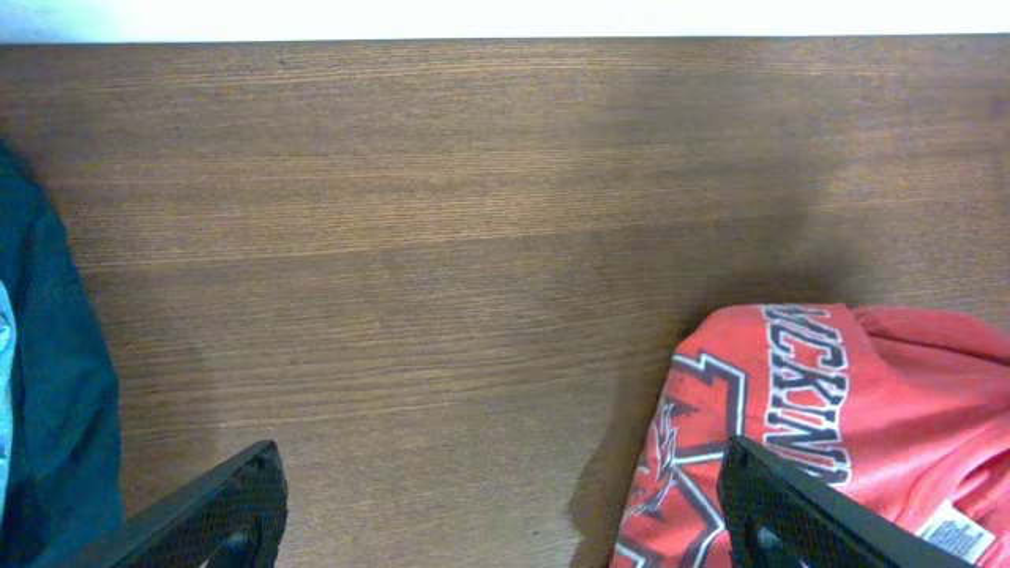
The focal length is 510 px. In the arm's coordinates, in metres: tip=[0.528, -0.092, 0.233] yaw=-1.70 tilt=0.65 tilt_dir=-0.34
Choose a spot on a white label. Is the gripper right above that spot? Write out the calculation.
White label: at (949, 530)
Going straight down, the gripper lands at: (444, 400)
Error right in the picture: about 0.286 m
Error up in the picture: about -0.070 m
Picture right, in the arm's axes = (cos(yaw), sin(yaw)) = (cos(-1.70), sin(-1.70)) = (-0.129, -0.992)
Picture up, in the arm's axes = (-sin(yaw), cos(yaw)) = (0.992, -0.129)
Move = error right * picture right + error up * picture up = 0.286 * (-0.129, -0.992) + (-0.070) * (0.992, -0.129) = (-0.106, -0.275) m
Goal = tip + move = (0.528, -0.092) + (-0.106, -0.275) = (0.422, -0.367) m
Distance to move = sqrt((-0.106)^2 + (-0.275)^2) = 0.295 m
Lined up (within 0.02 m)? 0.295 >= 0.02, so no
